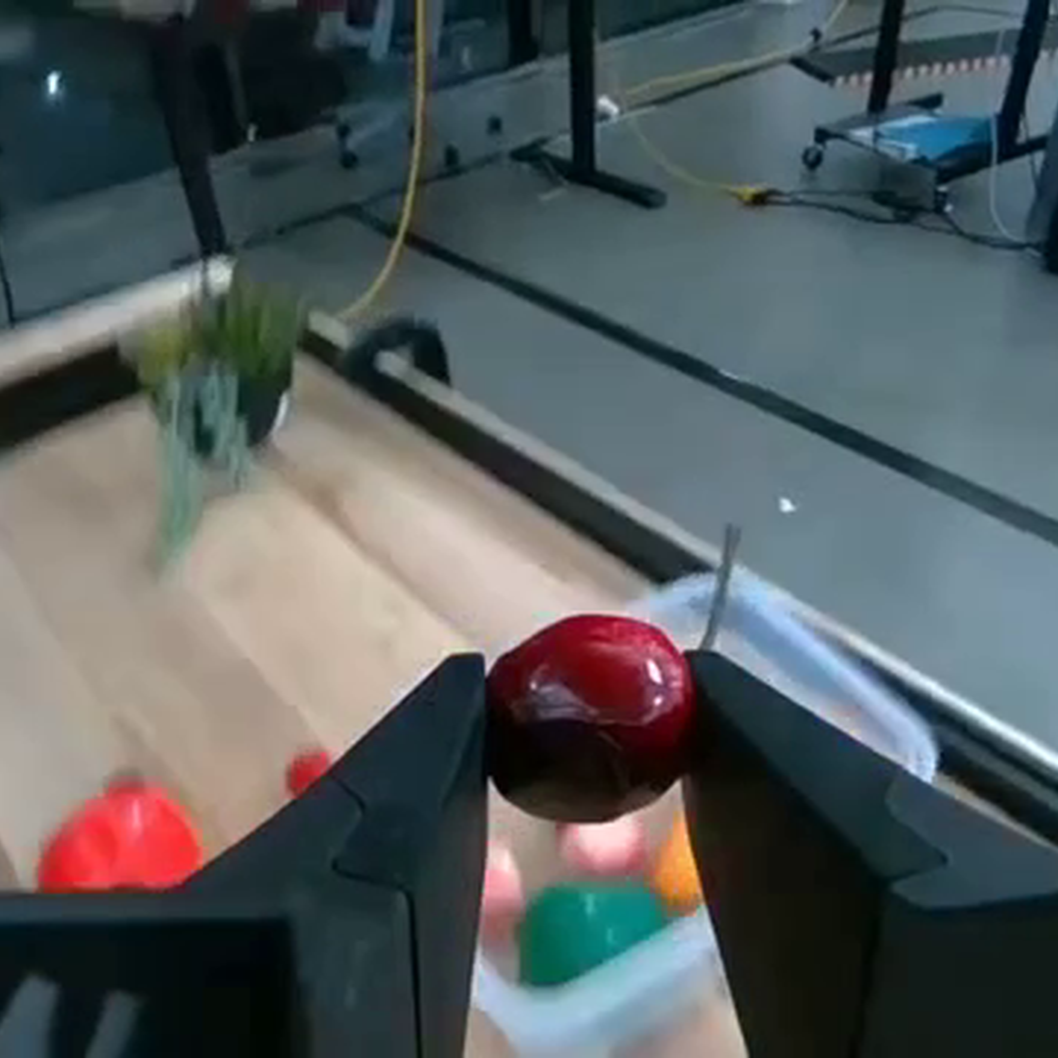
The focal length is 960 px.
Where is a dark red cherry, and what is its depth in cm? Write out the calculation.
Pixel: (592, 686)
Opposite edges: (590, 615), (590, 821)
Size in pixels = 821 - 615 = 206 px
Actual size ≈ 2.1 cm
Distance from the camera = focal length × actual size / size in pixels = 960 × 2.1 / 206 = 9.8 cm
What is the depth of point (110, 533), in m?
0.578
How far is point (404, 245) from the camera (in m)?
3.074
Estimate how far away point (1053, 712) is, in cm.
147.4
